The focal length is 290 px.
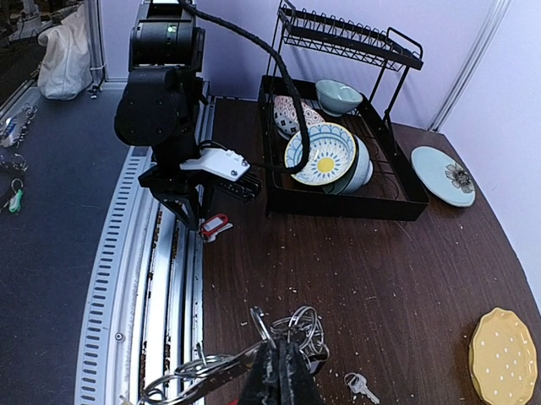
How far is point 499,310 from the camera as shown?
383 mm

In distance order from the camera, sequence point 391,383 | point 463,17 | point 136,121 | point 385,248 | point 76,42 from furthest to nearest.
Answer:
point 463,17
point 76,42
point 385,248
point 391,383
point 136,121

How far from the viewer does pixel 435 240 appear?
1.615ft

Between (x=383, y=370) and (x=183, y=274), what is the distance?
30.1 cm

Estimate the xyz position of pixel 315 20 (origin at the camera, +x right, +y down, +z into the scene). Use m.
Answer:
(0.093, -0.404, 0.555)

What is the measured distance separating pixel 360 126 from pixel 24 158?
75.9cm

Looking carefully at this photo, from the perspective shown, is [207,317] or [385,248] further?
[385,248]

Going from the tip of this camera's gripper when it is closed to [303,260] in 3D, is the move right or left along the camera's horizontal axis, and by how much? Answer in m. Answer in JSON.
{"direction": "right", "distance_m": 0.042}

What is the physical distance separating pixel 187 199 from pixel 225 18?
46.4 cm

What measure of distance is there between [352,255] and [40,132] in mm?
670

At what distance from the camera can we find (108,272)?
333 mm

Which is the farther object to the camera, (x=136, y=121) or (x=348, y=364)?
(x=348, y=364)

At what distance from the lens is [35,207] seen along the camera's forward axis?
35.9cm

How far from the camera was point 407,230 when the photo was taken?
0.493 metres

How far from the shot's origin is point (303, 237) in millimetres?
440

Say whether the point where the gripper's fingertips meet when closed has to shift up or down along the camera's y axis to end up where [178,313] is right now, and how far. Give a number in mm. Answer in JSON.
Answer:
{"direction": "down", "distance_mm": 87}

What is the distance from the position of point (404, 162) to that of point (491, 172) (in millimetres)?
336

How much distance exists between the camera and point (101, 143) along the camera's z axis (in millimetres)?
476

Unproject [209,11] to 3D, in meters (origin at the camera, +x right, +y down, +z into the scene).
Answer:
(-0.145, -0.421, 0.533)

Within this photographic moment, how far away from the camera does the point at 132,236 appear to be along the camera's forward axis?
1.235ft

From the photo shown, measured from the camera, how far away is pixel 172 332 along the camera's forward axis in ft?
1.016

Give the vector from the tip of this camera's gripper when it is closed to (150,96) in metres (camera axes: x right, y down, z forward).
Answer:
(-0.109, -0.145, 0.132)

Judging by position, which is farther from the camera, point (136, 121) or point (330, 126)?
point (330, 126)

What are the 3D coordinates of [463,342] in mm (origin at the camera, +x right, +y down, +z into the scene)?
(312, 234, 361)

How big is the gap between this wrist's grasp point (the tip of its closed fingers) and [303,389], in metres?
0.031

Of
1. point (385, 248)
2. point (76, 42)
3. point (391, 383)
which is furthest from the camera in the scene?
point (76, 42)

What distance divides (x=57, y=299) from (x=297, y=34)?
526mm
